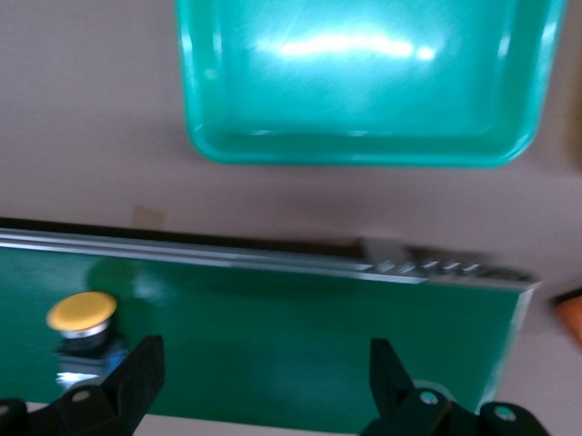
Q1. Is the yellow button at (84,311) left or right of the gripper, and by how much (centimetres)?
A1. For the yellow button at (84,311): 14.0 cm to the left.

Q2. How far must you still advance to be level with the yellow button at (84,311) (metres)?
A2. Estimated 0.089 m.

